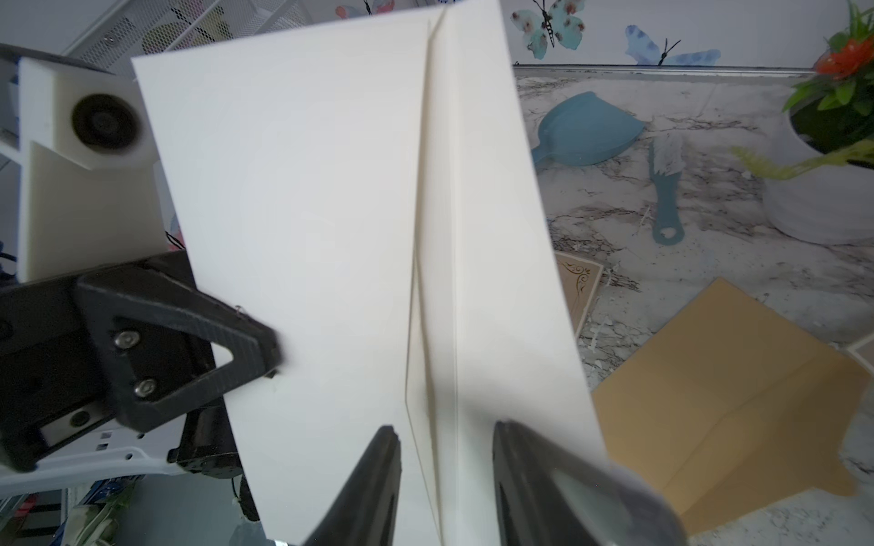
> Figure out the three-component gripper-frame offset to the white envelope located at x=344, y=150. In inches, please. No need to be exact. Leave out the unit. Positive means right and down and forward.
(-1, -3, 1)
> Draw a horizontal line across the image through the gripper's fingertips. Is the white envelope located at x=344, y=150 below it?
no
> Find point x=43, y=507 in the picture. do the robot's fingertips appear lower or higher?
higher
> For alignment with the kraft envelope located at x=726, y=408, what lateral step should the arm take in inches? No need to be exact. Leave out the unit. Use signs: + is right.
10
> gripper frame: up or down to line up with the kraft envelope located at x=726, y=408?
down
